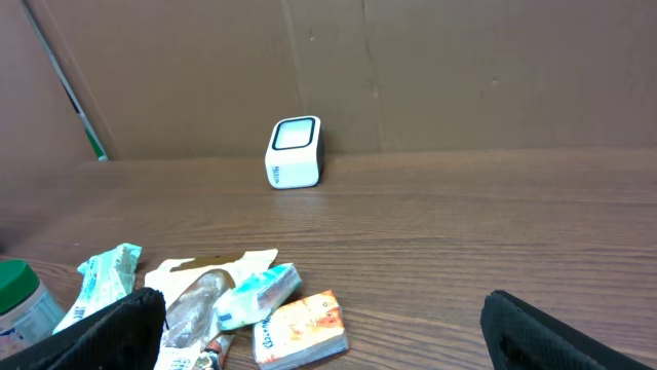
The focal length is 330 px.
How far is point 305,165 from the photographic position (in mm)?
552

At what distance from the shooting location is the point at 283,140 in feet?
1.896

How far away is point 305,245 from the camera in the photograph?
422 mm

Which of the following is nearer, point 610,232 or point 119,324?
point 119,324

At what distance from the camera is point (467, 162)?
53.6 centimetres

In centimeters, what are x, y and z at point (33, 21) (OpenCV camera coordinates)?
(-74.6, -41.4, 84.5)

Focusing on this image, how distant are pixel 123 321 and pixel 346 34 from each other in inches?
22.24

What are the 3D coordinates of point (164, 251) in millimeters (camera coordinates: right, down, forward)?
(-226, 95, 467)

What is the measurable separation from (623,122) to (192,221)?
65.9cm

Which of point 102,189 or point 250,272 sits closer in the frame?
point 250,272

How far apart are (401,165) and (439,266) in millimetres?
251

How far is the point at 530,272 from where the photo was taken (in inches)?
12.49

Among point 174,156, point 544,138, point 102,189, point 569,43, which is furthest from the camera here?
point 174,156

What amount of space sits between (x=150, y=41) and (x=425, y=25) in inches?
22.98

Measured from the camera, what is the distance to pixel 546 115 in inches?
19.82

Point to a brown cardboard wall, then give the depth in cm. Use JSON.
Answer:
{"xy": [412, 71], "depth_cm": 54.7}

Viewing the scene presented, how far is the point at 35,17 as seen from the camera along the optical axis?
83.1 cm

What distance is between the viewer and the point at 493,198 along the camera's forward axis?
43.7 cm
